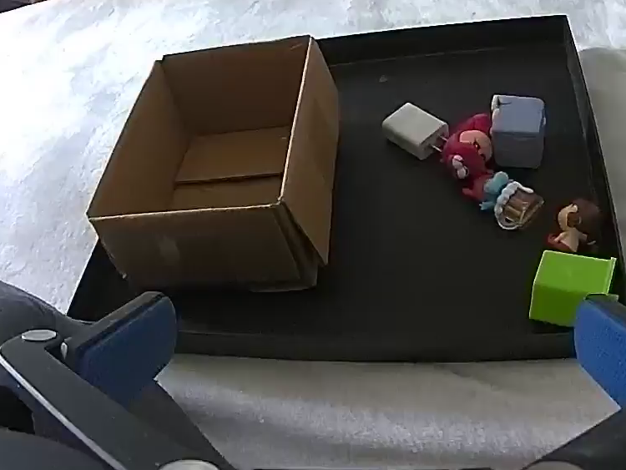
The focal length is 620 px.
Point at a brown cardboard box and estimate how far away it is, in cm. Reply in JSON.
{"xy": [214, 187], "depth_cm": 50.3}
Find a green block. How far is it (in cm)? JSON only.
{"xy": [566, 277], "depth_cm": 34.0}
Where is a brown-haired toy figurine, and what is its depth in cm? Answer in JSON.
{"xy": [580, 217], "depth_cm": 38.5}
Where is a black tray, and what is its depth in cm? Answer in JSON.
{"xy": [422, 281], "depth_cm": 40.5}
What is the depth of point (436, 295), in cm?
39.5
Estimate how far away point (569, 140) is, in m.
0.48
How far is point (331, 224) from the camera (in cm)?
46.1
